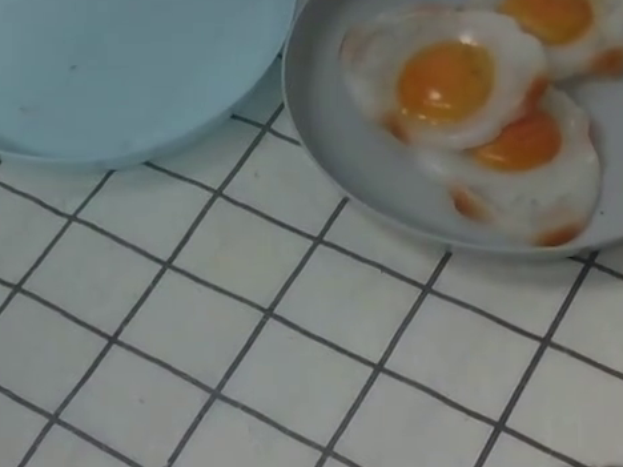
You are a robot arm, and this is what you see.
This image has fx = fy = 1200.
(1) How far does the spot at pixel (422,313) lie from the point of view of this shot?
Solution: around 0.47 metres
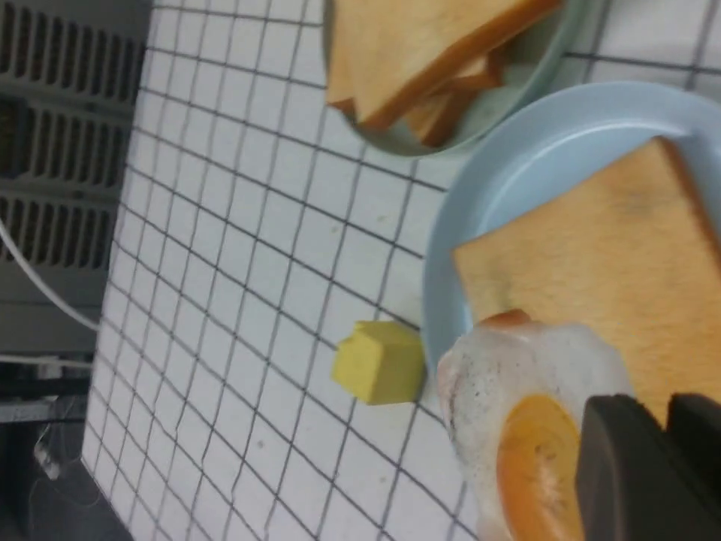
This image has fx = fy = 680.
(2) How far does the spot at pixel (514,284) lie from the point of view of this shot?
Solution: around 0.31 metres
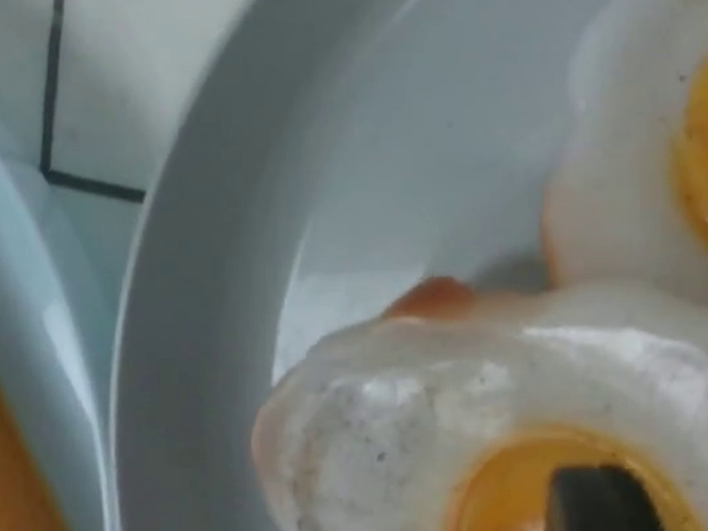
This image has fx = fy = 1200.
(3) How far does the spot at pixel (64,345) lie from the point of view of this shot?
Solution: around 0.20 metres
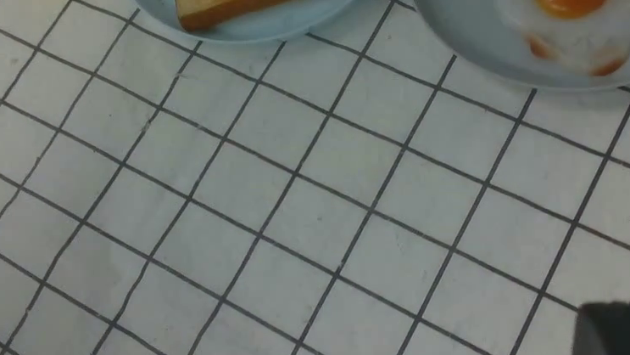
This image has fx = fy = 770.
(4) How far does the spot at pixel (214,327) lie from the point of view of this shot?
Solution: around 0.41 metres
